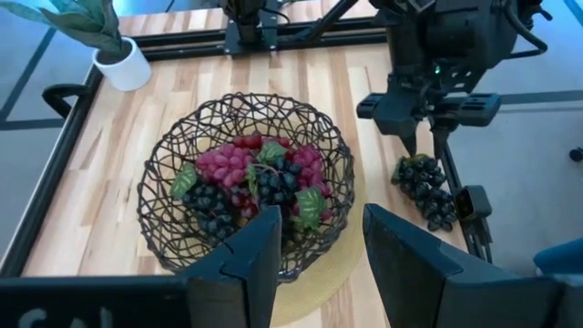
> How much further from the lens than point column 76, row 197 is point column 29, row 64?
1551 millimeters
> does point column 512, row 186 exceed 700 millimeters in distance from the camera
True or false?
true
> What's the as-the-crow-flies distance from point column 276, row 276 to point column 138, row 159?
578 millimeters
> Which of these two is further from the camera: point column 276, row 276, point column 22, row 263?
point column 22, row 263
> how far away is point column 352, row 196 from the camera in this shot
388 millimeters
